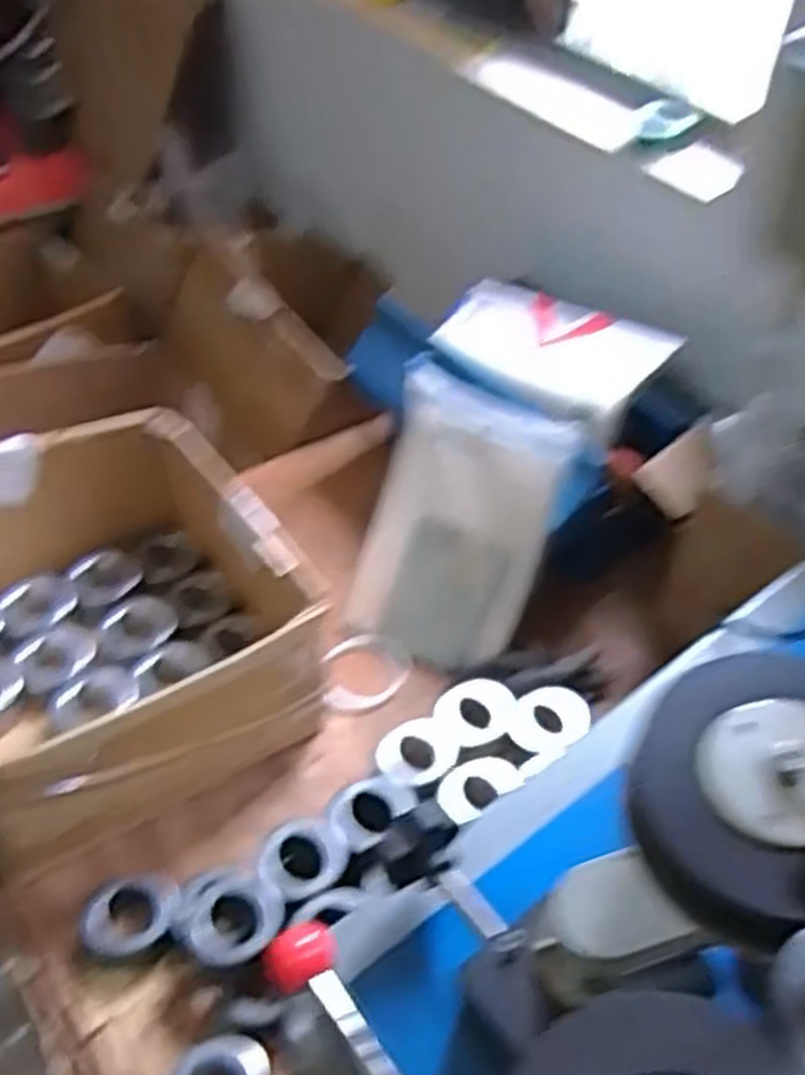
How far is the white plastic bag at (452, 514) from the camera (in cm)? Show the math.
Edge pixels: (502, 399), (395, 657)
Physical span ≈ 28.8 cm
Apparent span = √((502 − 395)² + (657 − 399)²) = 279 px
Focal length ≈ 970 px
Depth = focal length × physical span ÷ apparent span = 970 × 28.8 ÷ 279 = 100.1 cm
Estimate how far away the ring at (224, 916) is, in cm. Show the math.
Edge pixels: (178, 920), (284, 920)
Physical span ≈ 8.3 cm
Apparent span = 284 − 178 = 106 px
Depth = focal length × physical span ÷ apparent span = 970 × 8.3 ÷ 106 = 76.0 cm
